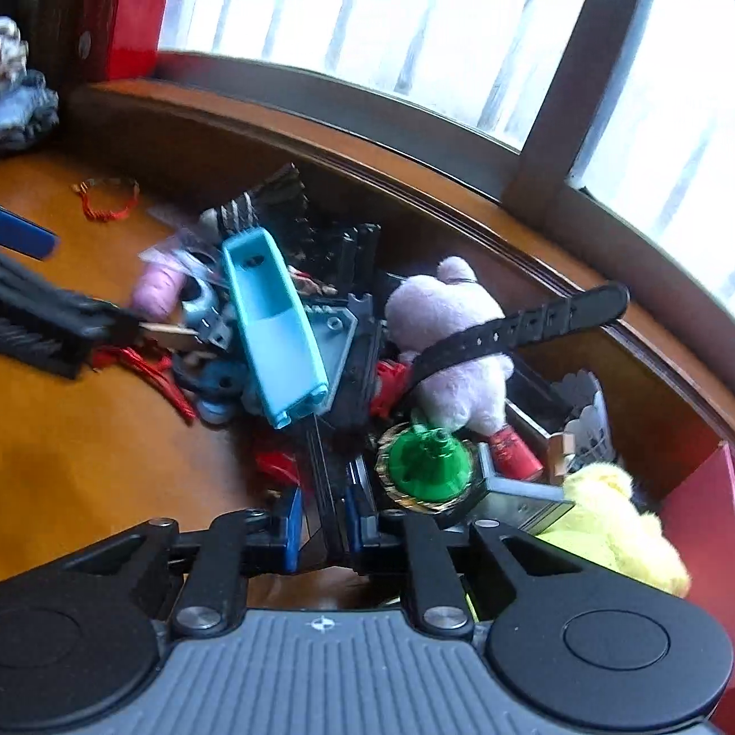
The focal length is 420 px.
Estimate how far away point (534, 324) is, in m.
0.122
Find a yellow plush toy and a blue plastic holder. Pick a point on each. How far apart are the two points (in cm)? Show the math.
Yellow plush toy: at (602, 529), depth ≈ 15.4 cm
Blue plastic holder: at (276, 335), depth ≈ 19.9 cm
Gap in the image plane ≈ 17.4 cm
Depth gap = 19.9 - 15.4 = 4.5 cm
Distance = √(gap in the image plane² + depth gap²) = √(17.4² + 4.5²) = 18.0 cm
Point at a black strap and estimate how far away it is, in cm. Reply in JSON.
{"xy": [602, 305], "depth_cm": 9.8}
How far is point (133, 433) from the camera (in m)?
0.196
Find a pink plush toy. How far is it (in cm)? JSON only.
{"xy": [427, 307], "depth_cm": 21.8}
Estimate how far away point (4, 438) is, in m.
0.171
